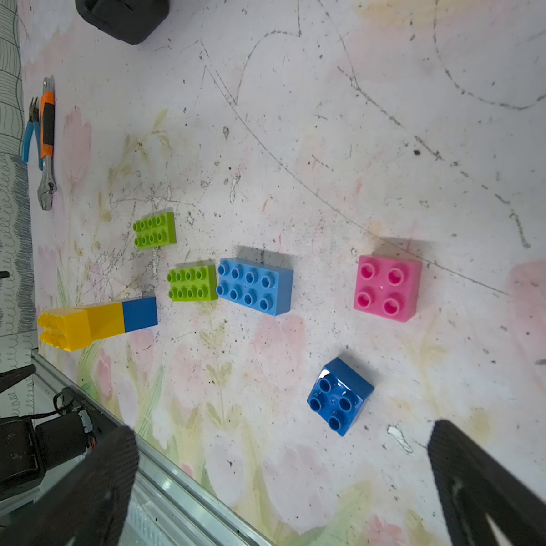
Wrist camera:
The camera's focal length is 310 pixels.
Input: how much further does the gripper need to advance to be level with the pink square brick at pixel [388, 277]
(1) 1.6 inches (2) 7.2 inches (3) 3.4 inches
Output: (3)
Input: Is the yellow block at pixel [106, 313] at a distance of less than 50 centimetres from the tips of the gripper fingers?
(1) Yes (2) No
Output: (1)
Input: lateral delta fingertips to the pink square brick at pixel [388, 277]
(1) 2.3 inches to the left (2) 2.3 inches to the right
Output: (2)
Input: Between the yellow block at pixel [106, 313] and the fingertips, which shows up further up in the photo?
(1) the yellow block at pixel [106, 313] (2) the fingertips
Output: (1)
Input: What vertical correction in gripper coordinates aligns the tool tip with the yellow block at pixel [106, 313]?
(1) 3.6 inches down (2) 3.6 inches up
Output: (1)
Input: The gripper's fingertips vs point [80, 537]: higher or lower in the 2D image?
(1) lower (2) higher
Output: (2)
